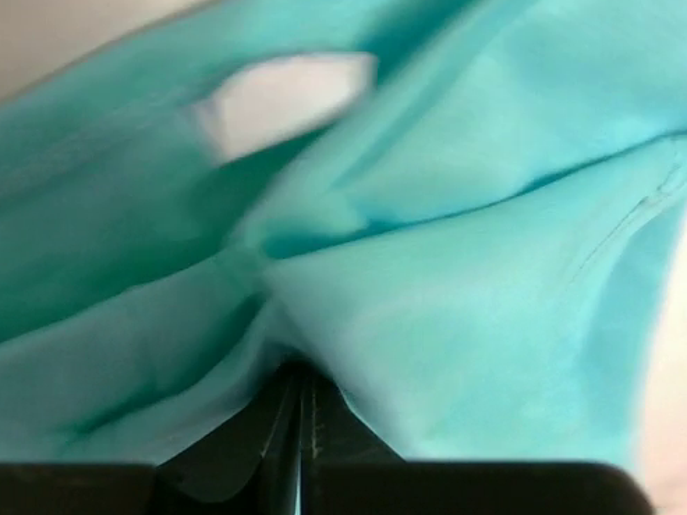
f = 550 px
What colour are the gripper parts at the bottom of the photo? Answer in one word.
Black

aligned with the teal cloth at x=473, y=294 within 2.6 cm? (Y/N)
N.

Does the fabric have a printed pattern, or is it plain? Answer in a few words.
Plain, with folds and creases

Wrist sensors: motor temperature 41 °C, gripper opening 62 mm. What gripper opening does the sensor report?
The sensor reports a gripper opening of 62 mm.

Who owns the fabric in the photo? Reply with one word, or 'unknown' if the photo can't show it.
Unknown

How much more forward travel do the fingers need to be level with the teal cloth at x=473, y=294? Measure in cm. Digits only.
2.5

